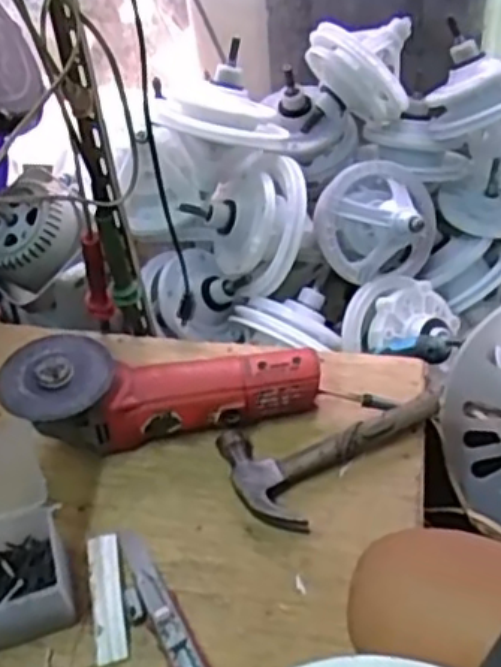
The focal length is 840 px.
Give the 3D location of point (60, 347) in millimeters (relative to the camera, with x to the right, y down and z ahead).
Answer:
(-172, 12, 772)

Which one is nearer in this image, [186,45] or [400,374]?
[400,374]

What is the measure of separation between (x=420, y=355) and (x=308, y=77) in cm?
43.7

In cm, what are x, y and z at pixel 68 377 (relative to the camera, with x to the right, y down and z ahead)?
(-15.9, 3.7, 74.6)

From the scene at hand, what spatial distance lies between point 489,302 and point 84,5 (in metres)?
0.620

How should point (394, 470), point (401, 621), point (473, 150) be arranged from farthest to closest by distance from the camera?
point (473, 150) → point (394, 470) → point (401, 621)

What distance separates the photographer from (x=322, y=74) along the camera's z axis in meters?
0.979

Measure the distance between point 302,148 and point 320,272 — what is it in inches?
6.58

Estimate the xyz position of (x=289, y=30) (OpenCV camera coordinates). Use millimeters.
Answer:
(52, -402, 1081)

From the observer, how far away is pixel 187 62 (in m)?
1.107

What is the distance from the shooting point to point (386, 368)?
2.776 feet

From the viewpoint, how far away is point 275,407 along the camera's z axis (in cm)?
78.3

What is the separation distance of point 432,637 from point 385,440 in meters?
0.279

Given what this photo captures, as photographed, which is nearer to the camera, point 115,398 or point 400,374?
point 115,398

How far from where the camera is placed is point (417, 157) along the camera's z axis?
1.025m

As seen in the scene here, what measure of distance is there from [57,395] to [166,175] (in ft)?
1.186

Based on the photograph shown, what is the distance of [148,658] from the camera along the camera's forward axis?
26.88 inches

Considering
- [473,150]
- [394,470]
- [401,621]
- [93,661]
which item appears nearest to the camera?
[401,621]

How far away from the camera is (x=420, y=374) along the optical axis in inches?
33.00

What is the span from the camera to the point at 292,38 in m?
1.085

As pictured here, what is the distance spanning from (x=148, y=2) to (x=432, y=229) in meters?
0.457

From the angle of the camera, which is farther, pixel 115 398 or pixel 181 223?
pixel 181 223

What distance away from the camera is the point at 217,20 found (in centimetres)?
116.3
